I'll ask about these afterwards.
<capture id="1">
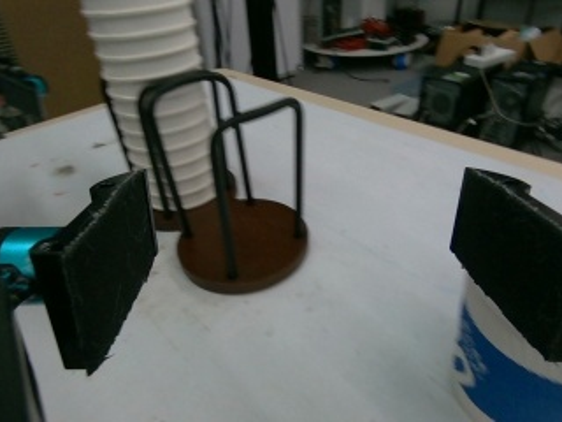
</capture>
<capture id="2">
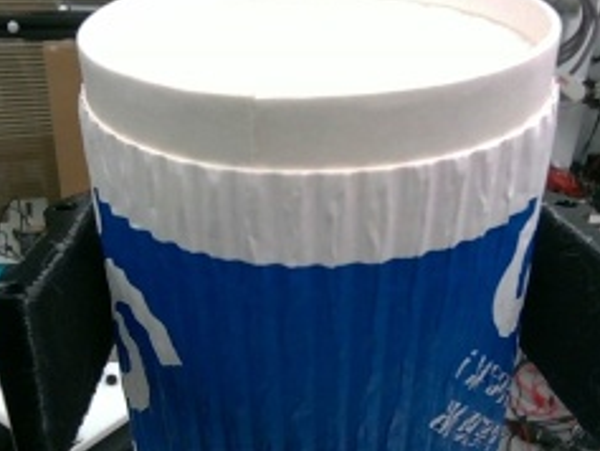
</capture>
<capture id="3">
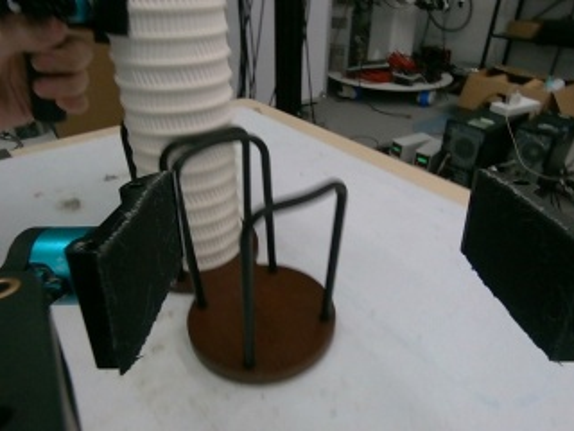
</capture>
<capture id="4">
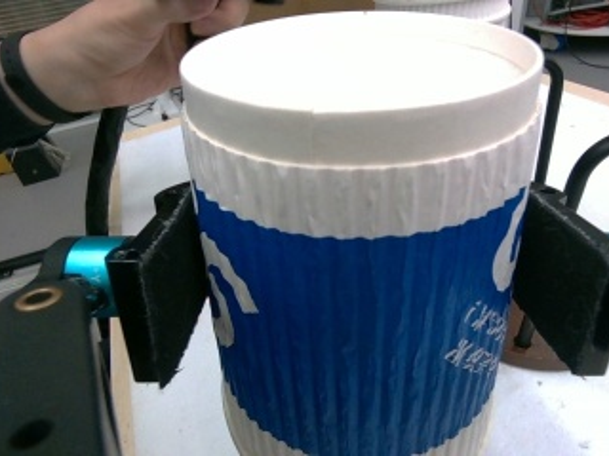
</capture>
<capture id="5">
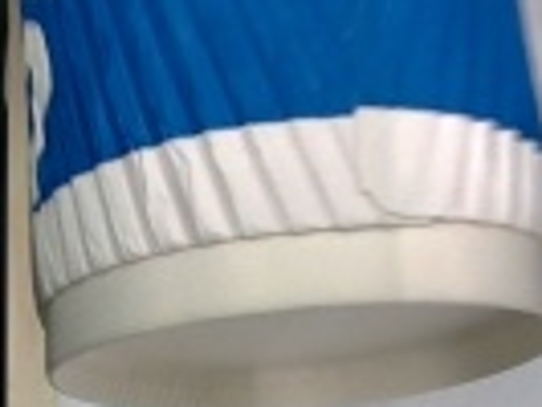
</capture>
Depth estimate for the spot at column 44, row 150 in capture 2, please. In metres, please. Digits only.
2.162

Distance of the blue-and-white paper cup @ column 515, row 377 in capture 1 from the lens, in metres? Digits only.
0.156

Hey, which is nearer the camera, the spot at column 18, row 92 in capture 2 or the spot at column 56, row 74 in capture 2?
spot at column 56, row 74 in capture 2

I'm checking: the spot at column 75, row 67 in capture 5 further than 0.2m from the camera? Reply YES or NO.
NO.

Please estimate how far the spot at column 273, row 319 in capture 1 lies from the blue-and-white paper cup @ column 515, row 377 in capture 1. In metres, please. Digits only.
0.141

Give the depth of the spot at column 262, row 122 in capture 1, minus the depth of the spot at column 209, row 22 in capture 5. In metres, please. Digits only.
0.432

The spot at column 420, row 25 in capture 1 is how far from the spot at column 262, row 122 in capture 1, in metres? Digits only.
3.134

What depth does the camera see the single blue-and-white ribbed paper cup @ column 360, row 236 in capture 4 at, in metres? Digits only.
0.063

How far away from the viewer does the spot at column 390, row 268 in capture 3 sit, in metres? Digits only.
0.341

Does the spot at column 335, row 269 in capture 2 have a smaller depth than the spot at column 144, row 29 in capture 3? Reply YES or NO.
YES.

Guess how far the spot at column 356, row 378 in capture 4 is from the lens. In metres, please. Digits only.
0.076

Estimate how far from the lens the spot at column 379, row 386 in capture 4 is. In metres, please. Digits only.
0.076

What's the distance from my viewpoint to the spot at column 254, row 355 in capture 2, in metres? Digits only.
0.068

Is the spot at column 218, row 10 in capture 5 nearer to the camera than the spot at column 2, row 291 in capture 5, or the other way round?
spot at column 218, row 10 in capture 5

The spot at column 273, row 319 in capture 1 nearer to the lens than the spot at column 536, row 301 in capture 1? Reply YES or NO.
NO.

